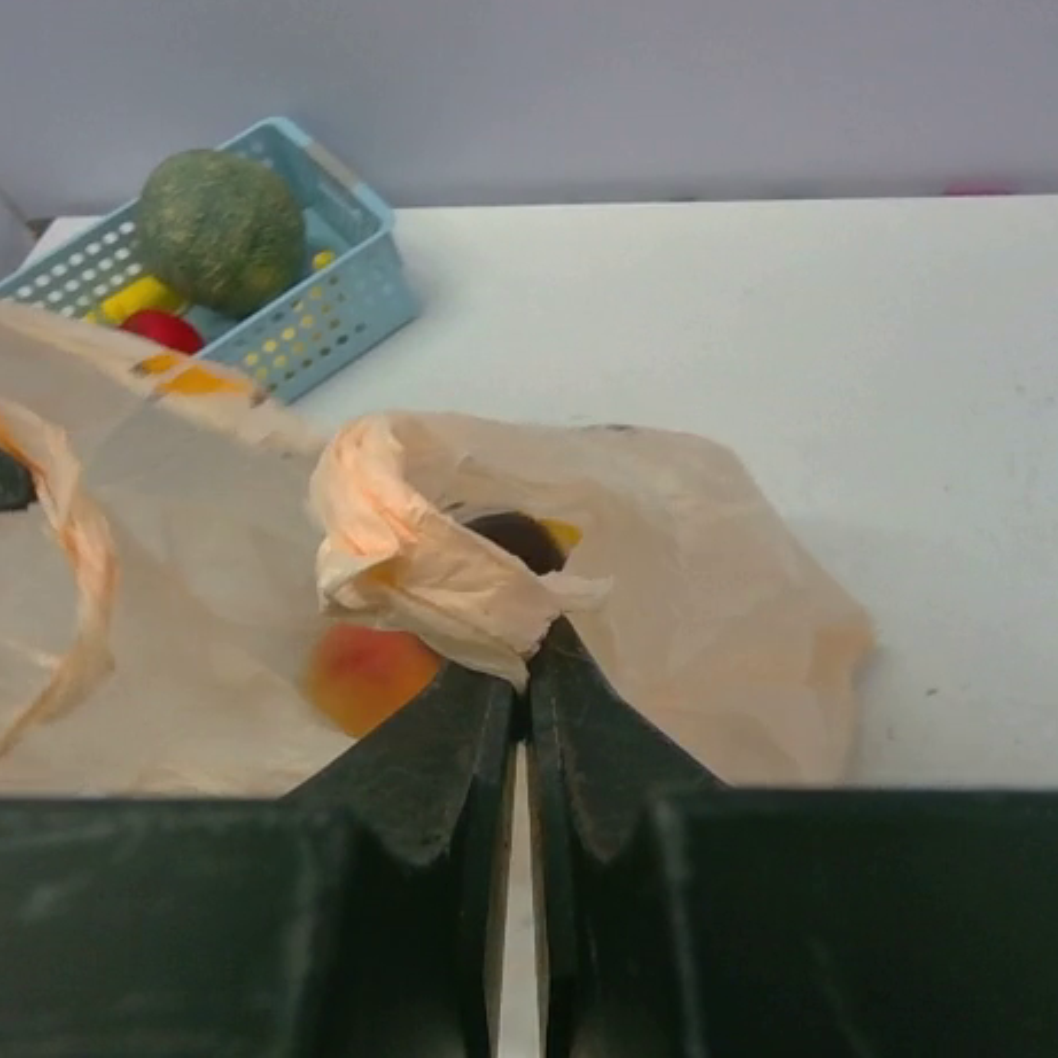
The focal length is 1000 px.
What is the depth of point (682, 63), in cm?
64.6
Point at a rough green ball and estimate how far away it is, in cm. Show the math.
Location: (219, 214)
Endpoints: (191, 296), (257, 163)
Apparent span = sqrt((257 - 191)^2 + (296 - 163)^2) = 148 px
True span ≈ 10.4 cm
Distance from the camera = focal length * true span / apparent span = 1000 * 10.4 / 148 = 70.3 cm
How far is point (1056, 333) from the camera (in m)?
0.575
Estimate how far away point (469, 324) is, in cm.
70.3
